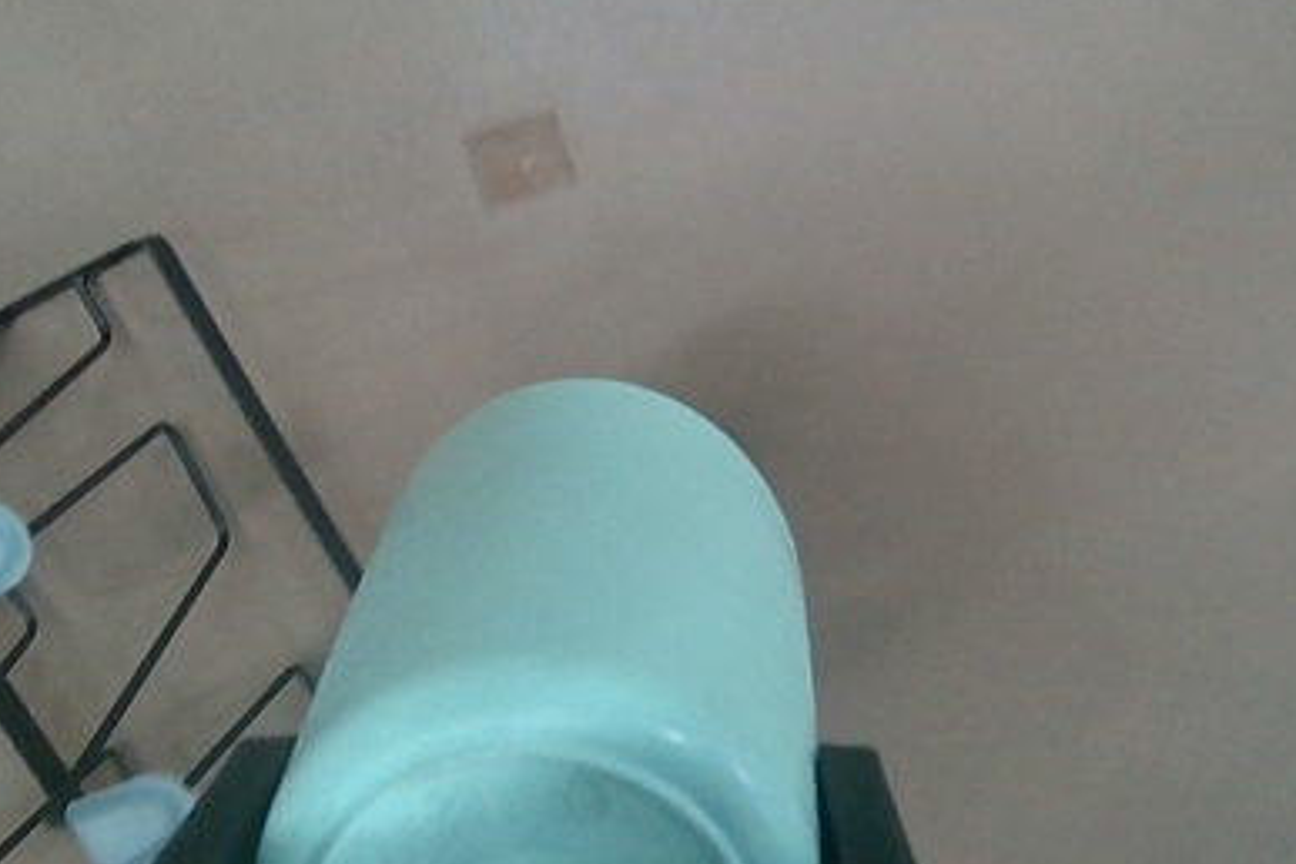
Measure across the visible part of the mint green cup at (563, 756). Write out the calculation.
Actual size ≈ 5.1 cm
Edges: (296, 756), (812, 756)
Size in the image = 812 - 296 = 516 px
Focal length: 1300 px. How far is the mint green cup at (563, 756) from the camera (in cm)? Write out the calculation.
Distance from the camera = focal length · actual size / size in the image = 1300 · 5.1 / 516 = 12.8 cm
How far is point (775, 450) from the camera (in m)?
0.400
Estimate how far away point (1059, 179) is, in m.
0.378
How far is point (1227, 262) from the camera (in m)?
0.382
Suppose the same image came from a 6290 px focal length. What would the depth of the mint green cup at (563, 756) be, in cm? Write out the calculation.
Distance from the camera = focal length · actual size / size in the image = 6290 · 5.1 / 516 = 62.2 cm
